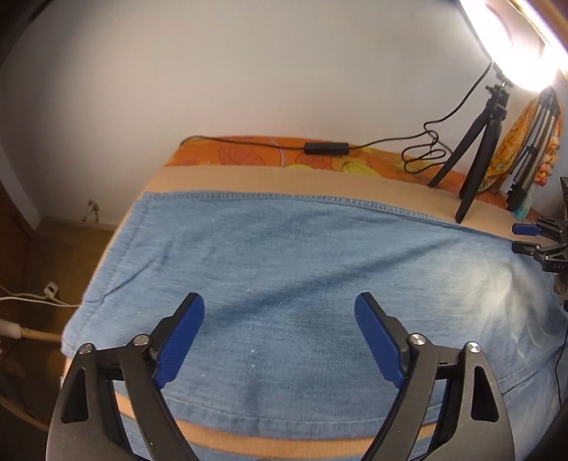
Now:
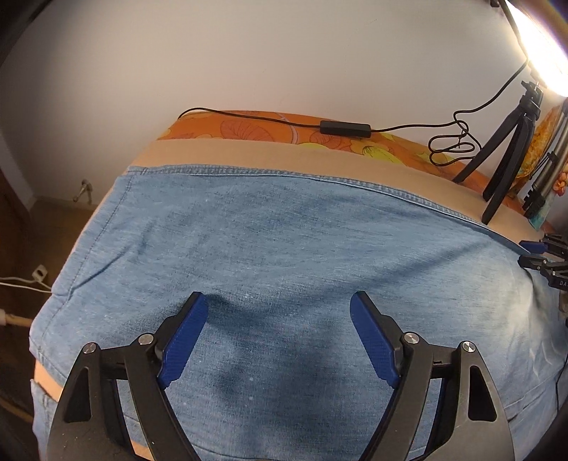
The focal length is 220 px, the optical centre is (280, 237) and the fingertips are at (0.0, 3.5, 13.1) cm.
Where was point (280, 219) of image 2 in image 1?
[270, 232]
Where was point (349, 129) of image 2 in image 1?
[330, 149]
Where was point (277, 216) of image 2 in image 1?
[268, 230]
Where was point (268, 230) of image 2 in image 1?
[262, 241]
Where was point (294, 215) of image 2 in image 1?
[281, 229]
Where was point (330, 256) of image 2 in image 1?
[310, 259]
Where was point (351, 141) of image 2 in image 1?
[332, 159]
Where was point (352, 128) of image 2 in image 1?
[332, 148]
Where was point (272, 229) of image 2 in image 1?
[264, 240]
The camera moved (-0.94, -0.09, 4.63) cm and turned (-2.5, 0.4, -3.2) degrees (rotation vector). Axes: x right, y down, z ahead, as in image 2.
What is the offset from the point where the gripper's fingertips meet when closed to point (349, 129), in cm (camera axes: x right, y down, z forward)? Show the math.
Match in image 1: (330, 149)
Lens distortion: too large to triangulate
Estimated depth: about 23.8 cm
Right of the camera: about 8.6 cm
Down from the camera: about -13.3 cm
From the fingertips = (right, down, depth) - fingertips = (8.6, -13.3, 23.8) - (0.0, 3.5, 13.1) = (8.6, -16.8, 10.7) cm
Between the fingers? no
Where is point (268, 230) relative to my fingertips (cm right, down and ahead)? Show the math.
Match in image 1: (262, 241)
Lens distortion: small
With the camera's turn undone = (262, 241) rotated by (2.5, -0.4, 3.2) degrees = (261, 230)
Shift in x = 261 - 268 = -7 px, too small to triangulate
Estimated depth: about 15.1 cm
Right of the camera = (x - centre x) * depth / focal length = (268 - 280) * 15.1 / 220 = -0.8 cm
Down from the camera = (y - centre y) * depth / focal length = (230 - 237) * 15.1 / 220 = -0.5 cm
From the fingertips = (right, down, depth) - fingertips = (-0.8, -0.5, 15.1) - (0.0, 3.5, 13.1) = (-0.8, -4.0, 2.0) cm
Between the fingers? no
